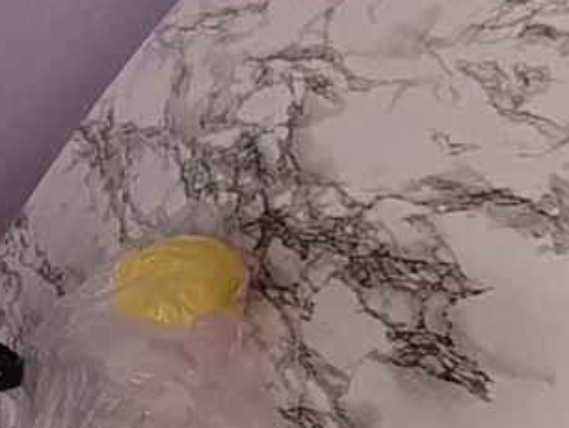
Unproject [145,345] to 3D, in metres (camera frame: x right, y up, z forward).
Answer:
(-0.093, -0.085, 0.415)

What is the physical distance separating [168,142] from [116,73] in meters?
0.26

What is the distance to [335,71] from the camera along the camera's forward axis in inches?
18.37

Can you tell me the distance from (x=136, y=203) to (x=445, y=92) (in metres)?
0.28

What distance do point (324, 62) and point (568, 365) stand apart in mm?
352

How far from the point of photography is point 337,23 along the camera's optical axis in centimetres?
49.6

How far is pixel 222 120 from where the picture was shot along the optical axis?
0.52m

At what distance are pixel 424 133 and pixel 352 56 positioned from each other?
0.356 ft

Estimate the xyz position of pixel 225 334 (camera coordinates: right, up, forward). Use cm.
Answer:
(-3.6, -7.3, 38.6)

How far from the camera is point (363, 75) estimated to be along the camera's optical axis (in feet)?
1.46

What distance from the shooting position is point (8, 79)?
68.9 centimetres

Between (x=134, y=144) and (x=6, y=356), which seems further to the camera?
(x=134, y=144)

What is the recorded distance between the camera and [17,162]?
28.60 inches

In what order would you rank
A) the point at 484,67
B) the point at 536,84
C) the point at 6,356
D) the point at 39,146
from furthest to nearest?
the point at 39,146, the point at 6,356, the point at 484,67, the point at 536,84

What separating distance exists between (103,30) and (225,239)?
0.41 meters

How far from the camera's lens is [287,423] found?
34.4 centimetres

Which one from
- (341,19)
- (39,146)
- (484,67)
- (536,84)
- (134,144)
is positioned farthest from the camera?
(39,146)

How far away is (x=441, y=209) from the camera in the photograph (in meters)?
0.35

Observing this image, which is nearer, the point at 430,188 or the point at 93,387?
the point at 430,188

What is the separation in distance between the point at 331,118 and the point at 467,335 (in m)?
0.20

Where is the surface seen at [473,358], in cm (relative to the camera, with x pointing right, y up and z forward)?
(9.2, -7.0, 29.9)

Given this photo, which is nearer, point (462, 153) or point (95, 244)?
point (462, 153)

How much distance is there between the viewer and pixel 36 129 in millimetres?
726
